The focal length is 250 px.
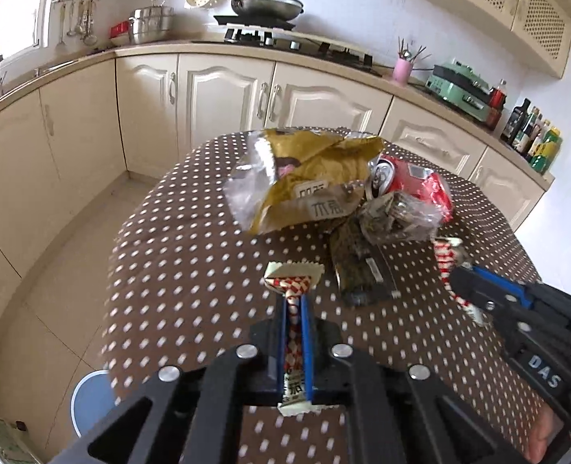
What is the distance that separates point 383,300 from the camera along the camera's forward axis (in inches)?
6.98

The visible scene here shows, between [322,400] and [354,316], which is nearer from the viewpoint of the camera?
[322,400]

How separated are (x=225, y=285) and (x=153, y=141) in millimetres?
1187

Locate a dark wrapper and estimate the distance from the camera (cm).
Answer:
(359, 268), 18.4 cm

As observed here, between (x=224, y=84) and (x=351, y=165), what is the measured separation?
862 mm

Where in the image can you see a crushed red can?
(410, 182)

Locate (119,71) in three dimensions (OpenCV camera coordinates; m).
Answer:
(-0.792, -0.770, 0.814)

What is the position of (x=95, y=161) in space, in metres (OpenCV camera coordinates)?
(-0.953, -0.359, 0.959)

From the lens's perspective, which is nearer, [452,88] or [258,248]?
[258,248]

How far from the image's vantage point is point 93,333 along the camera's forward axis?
0.674 meters

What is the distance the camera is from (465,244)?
0.251 metres

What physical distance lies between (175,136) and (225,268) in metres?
1.064

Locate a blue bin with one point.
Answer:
[91, 400]

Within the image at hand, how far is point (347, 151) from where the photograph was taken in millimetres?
167

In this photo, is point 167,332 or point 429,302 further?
point 429,302

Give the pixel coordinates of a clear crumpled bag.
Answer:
(398, 215)

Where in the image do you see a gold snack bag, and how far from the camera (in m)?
(312, 179), 0.152 m

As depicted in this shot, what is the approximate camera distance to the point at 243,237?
200 millimetres

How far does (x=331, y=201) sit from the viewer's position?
178 mm

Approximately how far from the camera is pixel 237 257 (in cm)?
18.5

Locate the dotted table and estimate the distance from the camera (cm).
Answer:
(191, 260), 17.6 cm

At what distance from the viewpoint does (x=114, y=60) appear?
76.8 centimetres

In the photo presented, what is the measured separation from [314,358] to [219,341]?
83 mm
